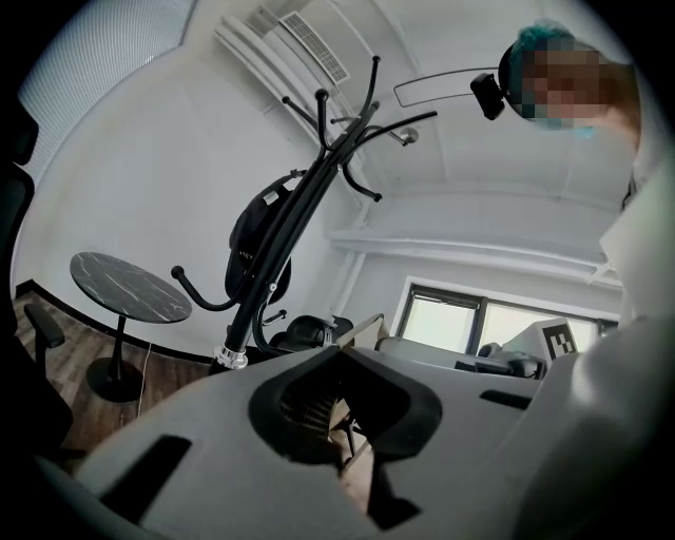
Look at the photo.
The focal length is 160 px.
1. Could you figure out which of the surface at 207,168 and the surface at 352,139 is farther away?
the surface at 207,168
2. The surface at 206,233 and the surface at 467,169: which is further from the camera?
the surface at 467,169
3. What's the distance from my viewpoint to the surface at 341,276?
215 centimetres
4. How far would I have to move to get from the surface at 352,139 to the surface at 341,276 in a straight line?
191 centimetres
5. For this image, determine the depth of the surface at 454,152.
150 centimetres
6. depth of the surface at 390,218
221 centimetres
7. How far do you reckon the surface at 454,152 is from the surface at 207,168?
277 centimetres
